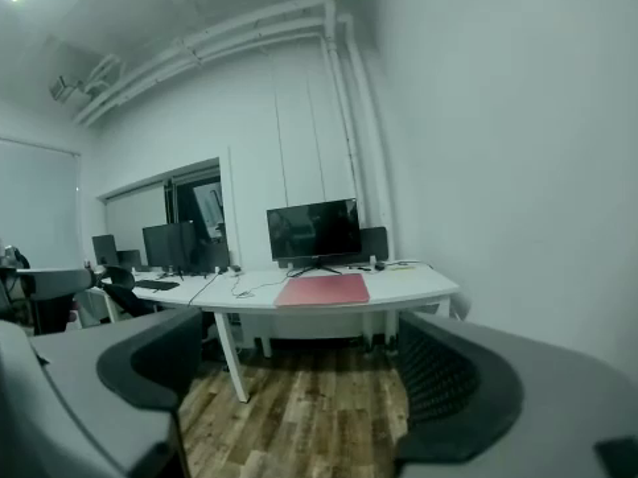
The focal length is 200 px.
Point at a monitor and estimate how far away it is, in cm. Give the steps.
Location: (313, 233)
Edges: (269, 236), (357, 225)
Span in pixels = √((357 - 269)² + (236 - 225)²) = 89 px
Real span ≈ 60.9 cm
Depth = focal length · real span / span in pixels = 200 · 60.9 / 89 = 136.9 cm
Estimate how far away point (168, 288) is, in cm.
124.1
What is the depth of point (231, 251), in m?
1.69
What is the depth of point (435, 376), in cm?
4.8
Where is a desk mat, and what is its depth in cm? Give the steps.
Location: (324, 289)
Edges: (280, 292), (367, 288)
Span in pixels = √((367 - 280)² + (292 - 288)²) = 87 px
Real span ≈ 45.1 cm
Depth = focal length · real span / span in pixels = 200 · 45.1 / 87 = 103.7 cm
